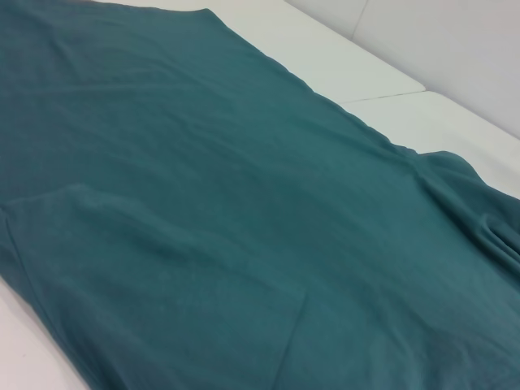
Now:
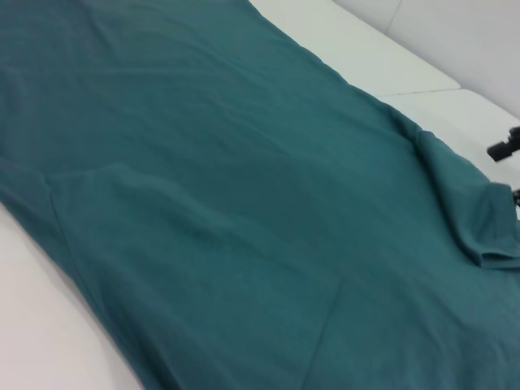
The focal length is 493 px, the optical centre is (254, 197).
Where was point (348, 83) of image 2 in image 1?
[314, 91]
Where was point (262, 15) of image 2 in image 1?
[228, 27]
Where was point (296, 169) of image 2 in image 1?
[261, 180]
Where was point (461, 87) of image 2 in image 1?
[426, 89]
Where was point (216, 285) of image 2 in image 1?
[179, 303]
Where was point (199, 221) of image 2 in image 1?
[162, 238]
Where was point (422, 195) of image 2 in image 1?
[387, 199]
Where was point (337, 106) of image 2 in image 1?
[303, 114]
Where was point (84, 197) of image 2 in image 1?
[43, 220]
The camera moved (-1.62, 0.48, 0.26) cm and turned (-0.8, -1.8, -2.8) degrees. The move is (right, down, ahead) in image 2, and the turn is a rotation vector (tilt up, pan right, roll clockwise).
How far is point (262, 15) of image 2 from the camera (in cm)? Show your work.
In image 1: (228, 27)
Lens distortion: small
Without the rotation = (228, 27) rotated by (0.8, 1.8, 2.8) degrees = (252, 19)
Parallax in x = 252 - 262 = -10 px
Pixels from centre = 252 - 254 = -2 px
Depth = (focal length · move right - pixels from centre · move ahead) / parallax = (493 · (-1.62) - (-2) · 0.26) / (-10) = (-798.66 - (-0.52)) / (-10) = -798.14 / (-10) = 79.8 cm
